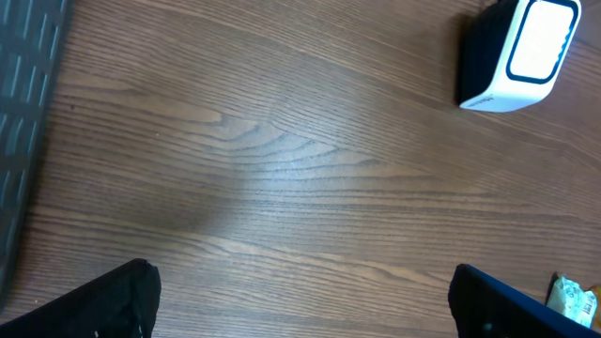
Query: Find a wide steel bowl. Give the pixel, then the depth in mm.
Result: I can't answer that: there isn't a wide steel bowl in the photo.
Query: Is the spot at pixel (470, 192) or the scanner the nearer one?
Result: In the depth comparison of the spot at pixel (470, 192) and the scanner, the closer one is the scanner.
